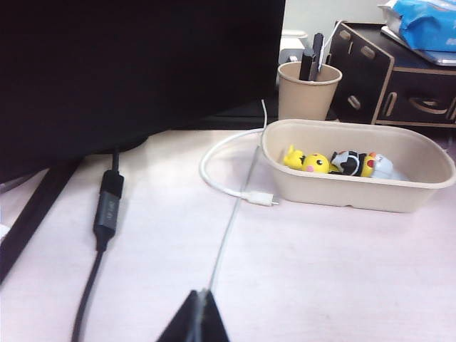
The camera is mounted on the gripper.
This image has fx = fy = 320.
The lateral move that lines the hand up with the pen cup at (307, 89) is 0.09m to the right.
To be in line with the yellow doll at (308, 162), the fingertips should slide 0.09m to the right.
The pen cup at (307, 89) lies ahead of the gripper tips, along the gripper axis, by 0.30m.
